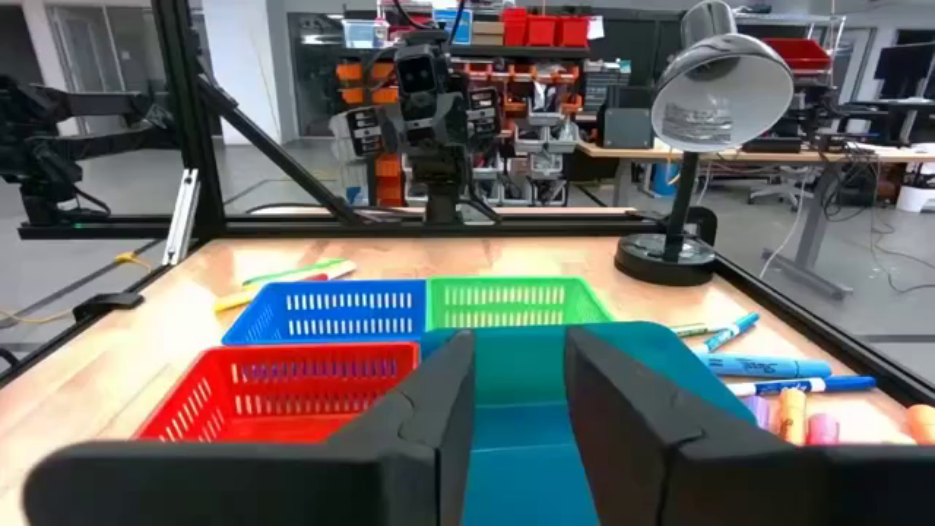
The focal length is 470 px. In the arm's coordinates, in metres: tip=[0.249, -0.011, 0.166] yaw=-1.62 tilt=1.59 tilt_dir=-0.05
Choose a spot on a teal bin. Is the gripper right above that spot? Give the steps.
Teal bin: at (528, 481)
Spot straight below the gripper: below the picture
Offset right in the picture ~ 0.019 m
Offset up in the picture ~ 0.092 m
Picture right, in the arm's axes = (cos(yaw), sin(yaw)) = (cos(-1.62), sin(-1.62)) = (-0.049, -0.999)
Picture up, in the arm's axes = (-sin(yaw), cos(yaw)) = (0.999, -0.049)
Move = offset right * picture right + offset up * picture up = 0.019 * (-0.049, -0.999) + 0.092 * (0.999, -0.049) = (0.091, -0.023) m
New position = tip + move = (0.249, -0.011) + (0.091, -0.023) = (0.340, -0.034) m
Length of the move = sqrt(0.091**2 + (-0.023)**2) = 0.094 m
Lined up (within 0.02 m)? 0.094 >= 0.02, so no
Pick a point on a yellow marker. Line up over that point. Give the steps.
Yellow marker: at (791, 396)
Spot straight below the gripper: below the picture
Offset right in the picture ~ 0.235 m
Offset up in the picture ~ 0.208 m
Picture right, in the arm's axes = (cos(yaw), sin(yaw)) = (cos(-1.62), sin(-1.62)) = (-0.049, -0.999)
Picture up, in the arm's axes = (-sin(yaw), cos(yaw)) = (0.999, -0.049)
Move = offset right * picture right + offset up * picture up = 0.235 * (-0.049, -0.999) + 0.208 * (0.999, -0.049) = (0.196, -0.245) m
New position = tip + move = (0.249, -0.011) + (0.196, -0.245) = (0.445, -0.256) m
Length of the move = sqrt(0.196**2 + (-0.245)**2) = 0.314 m
Lined up before the move (within 0.02 m)? 0.314 >= 0.02, so no
